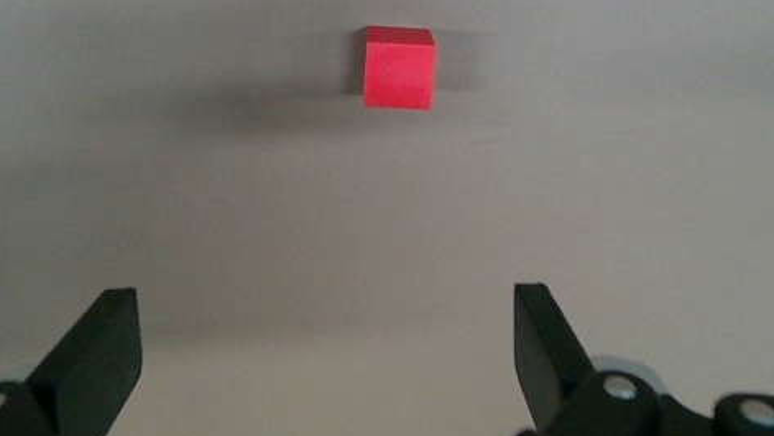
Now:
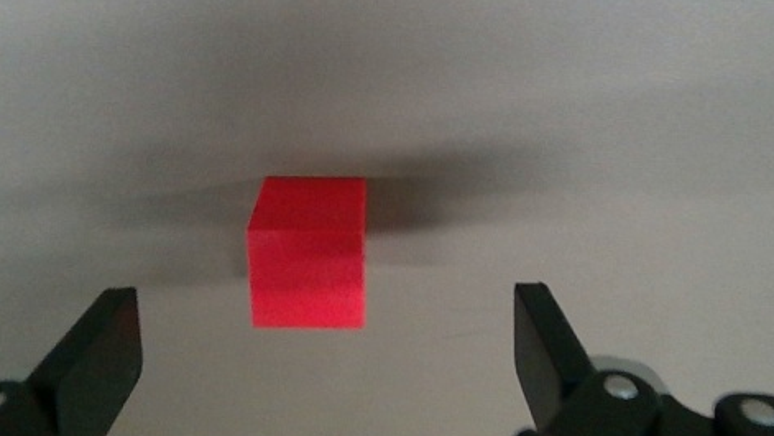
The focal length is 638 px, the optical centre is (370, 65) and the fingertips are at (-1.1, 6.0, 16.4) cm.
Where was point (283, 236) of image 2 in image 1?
[386, 48]
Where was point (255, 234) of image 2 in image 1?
[370, 45]
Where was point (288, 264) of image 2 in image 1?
[388, 65]
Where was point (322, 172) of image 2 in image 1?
[404, 24]
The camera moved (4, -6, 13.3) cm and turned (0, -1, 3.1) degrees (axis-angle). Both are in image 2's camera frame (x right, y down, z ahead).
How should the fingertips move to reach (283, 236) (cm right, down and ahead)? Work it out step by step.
Match in image 1: (386, 48)
Lens distortion: small
Corrected for the turn = (386, 48) rotated by (0, 1, -3.1) degrees = (396, 47)
Shift in y = 47 - 236 = -189 px
Pixels from centre = 47 - 65 = -18 px
Depth = (focal length * move down - pixels from centre * move ahead) / shift = (638 * (-6) - (-18) * 13.3) / (-189) = (-3828 - (-239.4)) / (-189) = -3588.6 / (-189) = 19.0 cm
Right of the camera = (x - centre x) * depth / focal length = (283 - 370) * 19.0 / 638 = -2.6 cm
Down from the camera = (y - centre y) * depth / focal length = (236 - 65) * 19.0 / 638 = 5.1 cm
From the fingertips = (right, down, depth) - fingertips = (-2.6, 5.1, 19.0) - (-1.1, 6.0, 16.4) = (-1.5, -0.9, 2.6) cm
If I closed now, would that point be between the fingertips? no
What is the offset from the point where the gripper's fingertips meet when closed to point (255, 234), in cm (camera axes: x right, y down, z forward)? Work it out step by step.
Match in image 1: (370, 45)
Lens distortion: small
Corrected for the turn = (370, 45) rotated by (0, 1, -3.1) degrees = (380, 45)
Shift in y = 45 - 234 = -189 px
Pixels from centre = 45 - 65 = -20 px
Depth = (focal length * move down - pixels from centre * move ahead) / shift = (638 * (-6) - (-20) * 13.3) / (-189) = (-3828 - (-266)) / (-189) = -3562 / (-189) = 18.8 cm
Right of the camera = (x - centre x) * depth / focal length = (255 - 370) * 18.8 / 638 = -3.4 cm
Down from the camera = (y - centre y) * depth / focal length = (234 - 65) * 18.8 / 638 = 5.0 cm
From the fingertips = (right, down, depth) - fingertips = (-3.4, 5.0, 18.8) - (-1.1, 6.0, 16.4) = (-2.3, -1.0, 2.4) cm
If I closed now, would that point be between the fingertips? no
